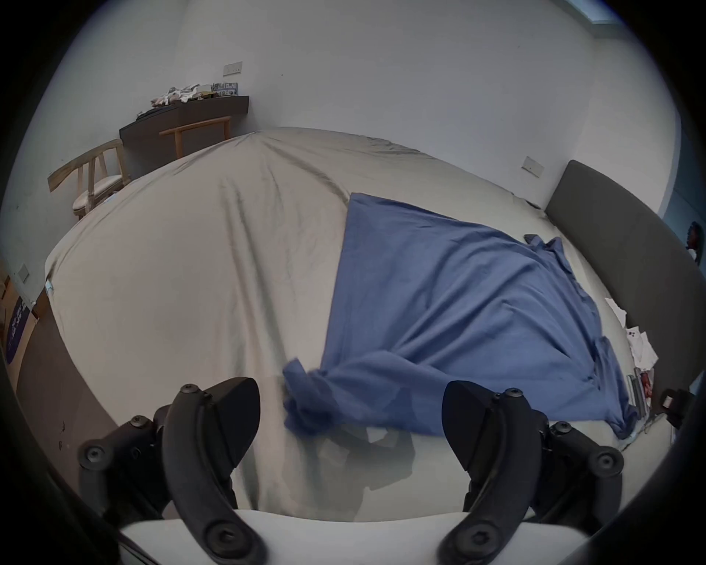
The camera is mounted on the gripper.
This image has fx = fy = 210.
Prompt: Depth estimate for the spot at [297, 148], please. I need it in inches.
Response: 24.9

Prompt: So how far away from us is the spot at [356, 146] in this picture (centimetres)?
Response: 80.9

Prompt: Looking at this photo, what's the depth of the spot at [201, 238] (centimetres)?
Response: 23.5

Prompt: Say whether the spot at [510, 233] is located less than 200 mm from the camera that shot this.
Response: no

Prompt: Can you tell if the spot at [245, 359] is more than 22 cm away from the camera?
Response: no

